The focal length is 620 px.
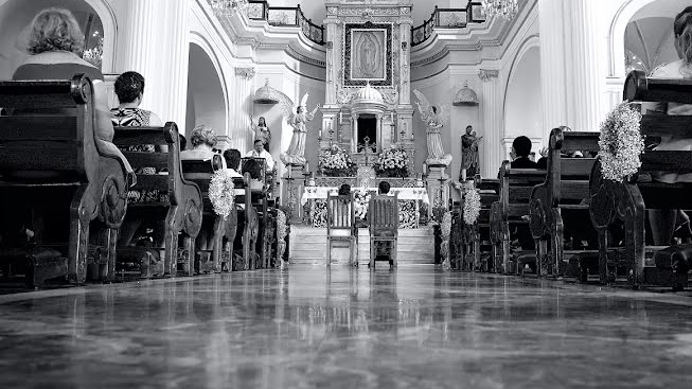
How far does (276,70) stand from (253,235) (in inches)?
374

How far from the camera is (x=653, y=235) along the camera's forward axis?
3.33 m

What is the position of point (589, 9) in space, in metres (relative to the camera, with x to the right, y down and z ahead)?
(3.42, -2.60, 8.56)

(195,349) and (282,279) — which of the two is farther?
(282,279)

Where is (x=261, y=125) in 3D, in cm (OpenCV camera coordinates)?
(-193, -158, 1437)

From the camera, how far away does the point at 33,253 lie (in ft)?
8.04

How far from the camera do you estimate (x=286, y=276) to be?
4.07m

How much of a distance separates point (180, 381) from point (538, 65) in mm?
12915

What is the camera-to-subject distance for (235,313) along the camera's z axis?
144 centimetres

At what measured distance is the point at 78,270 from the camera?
2.82 m

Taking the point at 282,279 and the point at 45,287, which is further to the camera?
the point at 282,279

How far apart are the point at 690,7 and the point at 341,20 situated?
14239 millimetres

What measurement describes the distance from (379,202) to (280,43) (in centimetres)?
882

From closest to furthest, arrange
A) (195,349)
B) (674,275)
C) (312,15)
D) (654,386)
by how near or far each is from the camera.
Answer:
(654,386), (195,349), (674,275), (312,15)

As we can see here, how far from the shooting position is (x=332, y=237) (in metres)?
8.05

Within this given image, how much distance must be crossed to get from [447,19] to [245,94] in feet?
18.4

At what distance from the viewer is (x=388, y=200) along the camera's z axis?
776 cm

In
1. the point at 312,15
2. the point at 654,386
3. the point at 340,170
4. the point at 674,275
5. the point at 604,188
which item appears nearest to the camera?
the point at 654,386

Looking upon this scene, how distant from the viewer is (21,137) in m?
2.85

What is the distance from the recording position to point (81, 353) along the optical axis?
0.85 meters

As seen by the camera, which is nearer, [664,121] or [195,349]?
[195,349]

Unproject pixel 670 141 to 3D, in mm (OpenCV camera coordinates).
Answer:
(1545, -252, 2903)

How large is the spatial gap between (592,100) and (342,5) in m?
9.68
